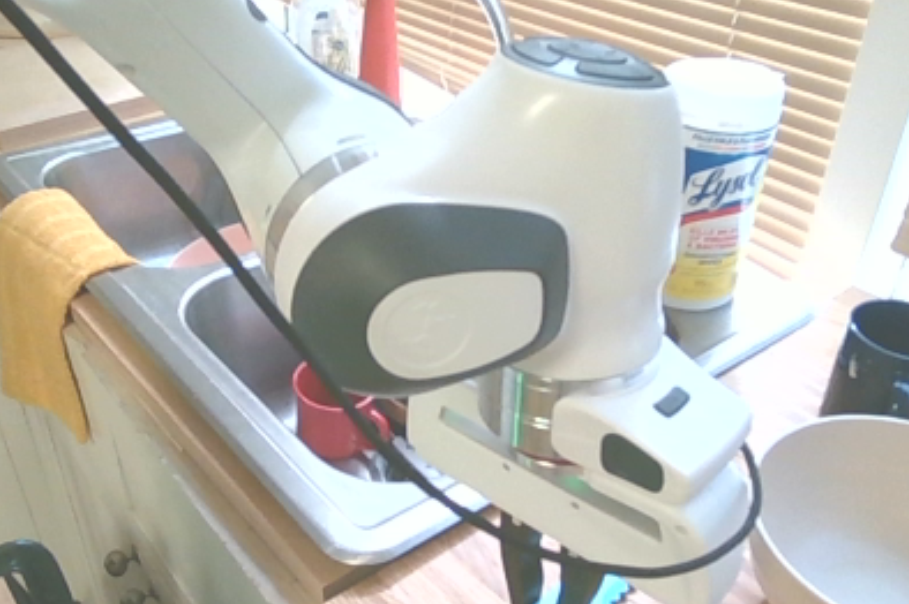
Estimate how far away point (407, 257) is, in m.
0.324
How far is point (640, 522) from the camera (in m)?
0.437
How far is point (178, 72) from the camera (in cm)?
37.9
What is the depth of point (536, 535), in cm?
53.0
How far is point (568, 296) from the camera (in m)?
0.360
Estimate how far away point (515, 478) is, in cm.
48.8
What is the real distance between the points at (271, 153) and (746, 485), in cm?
26.4
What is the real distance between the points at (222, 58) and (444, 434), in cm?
23.6
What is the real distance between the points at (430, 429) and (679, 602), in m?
0.166
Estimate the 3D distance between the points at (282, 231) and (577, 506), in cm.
20.8
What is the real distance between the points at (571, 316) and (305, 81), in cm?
15.9
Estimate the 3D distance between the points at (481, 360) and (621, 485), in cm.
10.9
